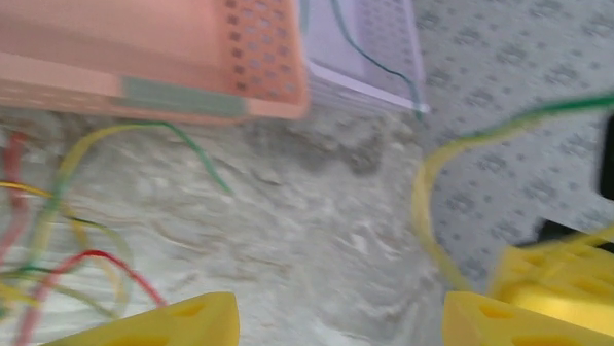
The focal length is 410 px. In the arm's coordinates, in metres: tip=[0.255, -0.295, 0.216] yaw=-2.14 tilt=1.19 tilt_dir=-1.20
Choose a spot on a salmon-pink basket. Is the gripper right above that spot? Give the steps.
Salmon-pink basket: at (145, 16)
Going straight down, the gripper lands at: (8, 323)
Offset right in the picture ≈ 0.025 m
Offset up in the picture ≈ 0.210 m
Picture right, in the arm's axes = (cos(yaw), sin(yaw)) = (cos(-2.14), sin(-2.14)) = (-0.539, -0.842)
Picture up, in the arm's axes = (-sin(yaw), cos(yaw)) = (0.842, -0.539)
Move = offset right × picture right + offset up × picture up = 0.025 × (-0.539, -0.842) + 0.210 × (0.842, -0.539) = (0.163, -0.134) m
New position = tip + move = (0.255, -0.295) + (0.163, -0.134) = (0.418, -0.429) m
Distance to move = √(0.163² + (-0.134)²) = 0.211 m
Lined up (within 0.02 m)? 0.211 ≥ 0.02, so no
